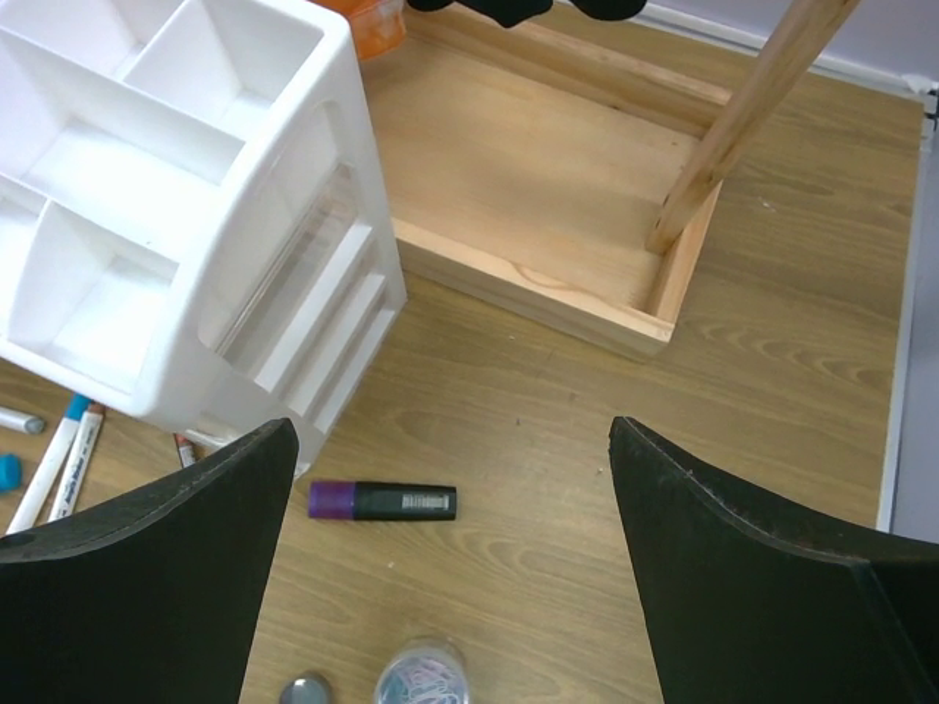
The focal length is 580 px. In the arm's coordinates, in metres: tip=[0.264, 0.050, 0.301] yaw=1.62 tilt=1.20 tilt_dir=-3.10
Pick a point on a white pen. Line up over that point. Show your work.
White pen: pixel (69, 483)
Where the gripper would land: (456, 506)
Offset right in the image: about -0.279 m
Offset up in the image: about 0.018 m
Image right, in the arm's axes = (cos(yaw), sin(yaw)) = (cos(1.62), sin(1.62)) = (-0.049, 0.999)
Image up, in the arm's axes = (-sin(yaw), cos(yaw)) = (-0.999, -0.049)
Move = offset right * image right + offset up * image up = -0.279 * (-0.049, 0.999) + 0.018 * (-0.999, -0.049) = (-0.004, -0.280) m
Target = tip + move = (0.264, 0.050) + (-0.004, -0.280) = (0.260, -0.230) m
Length of the move = sqrt((-0.004)^2 + (-0.280)^2) = 0.280 m
Lined up before the move (within 0.02 m)? 0.280 >= 0.02, so no
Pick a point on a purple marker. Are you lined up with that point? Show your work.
Purple marker: pixel (333, 499)
Where the gripper would land: (456, 506)
Offset right in the image: about -0.087 m
Offset up in the image: about 0.005 m
Image right, in the arm's axes = (cos(yaw), sin(yaw)) = (cos(1.62), sin(1.62)) = (-0.049, 0.999)
Image up, in the arm's axes = (-sin(yaw), cos(yaw)) = (-0.999, -0.049)
Move = offset right * image right + offset up * image up = -0.087 * (-0.049, 0.999) + 0.005 * (-0.999, -0.049) = (-0.001, -0.087) m
Target = tip + move = (0.264, 0.050) + (-0.001, -0.087) = (0.263, -0.037) m
Length of the move = sqrt((-0.001)^2 + (-0.087)^2) = 0.087 m
Lined up (within 0.02 m)? 0.087 >= 0.02, so no
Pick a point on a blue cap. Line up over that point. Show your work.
Blue cap: pixel (11, 470)
Where the gripper would land: (456, 506)
Offset right in the image: about -0.323 m
Offset up in the image: about 0.028 m
Image right, in the arm's axes = (cos(yaw), sin(yaw)) = (cos(1.62), sin(1.62)) = (-0.049, 0.999)
Image up, in the arm's axes = (-sin(yaw), cos(yaw)) = (-0.999, -0.049)
Move = offset right * image right + offset up * image up = -0.323 * (-0.049, 0.999) + 0.028 * (-0.999, -0.049) = (-0.012, -0.324) m
Target = tip + move = (0.264, 0.050) + (-0.012, -0.324) = (0.252, -0.274) m
Length of the move = sqrt((-0.012)^2 + (-0.324)^2) = 0.324 m
Lined up before the move (within 0.02 m)? 0.324 >= 0.02, so no
